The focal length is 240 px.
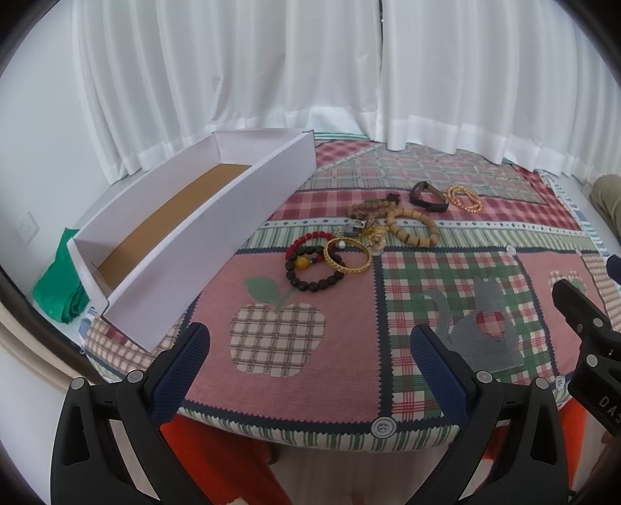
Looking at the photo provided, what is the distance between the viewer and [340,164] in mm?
529

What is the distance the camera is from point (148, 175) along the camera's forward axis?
435mm

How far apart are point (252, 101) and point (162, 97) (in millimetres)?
341

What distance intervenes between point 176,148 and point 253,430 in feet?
2.952

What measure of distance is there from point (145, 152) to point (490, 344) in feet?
3.664

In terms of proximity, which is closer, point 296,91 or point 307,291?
point 307,291

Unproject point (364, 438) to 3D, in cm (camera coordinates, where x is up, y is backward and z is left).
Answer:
(-16.8, -17.1, -5.2)

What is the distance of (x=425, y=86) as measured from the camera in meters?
0.463

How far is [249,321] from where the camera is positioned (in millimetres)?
274

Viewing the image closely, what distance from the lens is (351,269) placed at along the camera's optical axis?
0.978 feet

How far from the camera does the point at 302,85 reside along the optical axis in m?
0.564

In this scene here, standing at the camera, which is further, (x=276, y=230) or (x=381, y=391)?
(x=276, y=230)

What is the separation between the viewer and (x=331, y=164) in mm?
532

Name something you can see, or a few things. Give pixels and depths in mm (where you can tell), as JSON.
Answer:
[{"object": "tan wooden bead bracelet", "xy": [415, 229]}, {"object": "patchwork cloth", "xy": [427, 280], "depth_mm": 285}, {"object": "dark bead bracelet", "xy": [311, 268]}, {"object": "orange bead bracelet", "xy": [464, 198]}, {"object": "long white box", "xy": [202, 237], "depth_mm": 289}, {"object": "gold bangle", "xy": [347, 255]}]

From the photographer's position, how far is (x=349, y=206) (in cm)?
40.9

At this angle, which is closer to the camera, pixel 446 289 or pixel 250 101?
pixel 446 289

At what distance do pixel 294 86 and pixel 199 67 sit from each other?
1.074ft

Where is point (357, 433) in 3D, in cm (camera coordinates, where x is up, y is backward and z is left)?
(-16.2, -17.4, -4.5)
